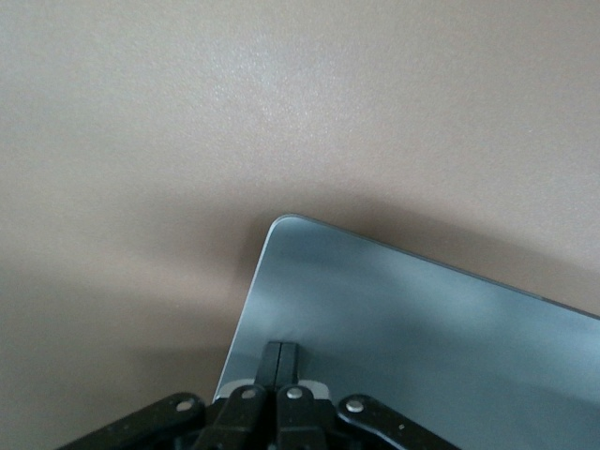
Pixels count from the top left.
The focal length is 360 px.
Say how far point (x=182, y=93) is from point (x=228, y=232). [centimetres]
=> 6.1 cm
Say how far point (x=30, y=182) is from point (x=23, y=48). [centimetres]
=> 5.3 cm
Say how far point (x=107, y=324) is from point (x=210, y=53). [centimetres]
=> 12.7 cm
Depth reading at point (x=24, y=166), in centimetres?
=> 15.2 cm
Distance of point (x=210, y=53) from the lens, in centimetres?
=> 14.7 cm
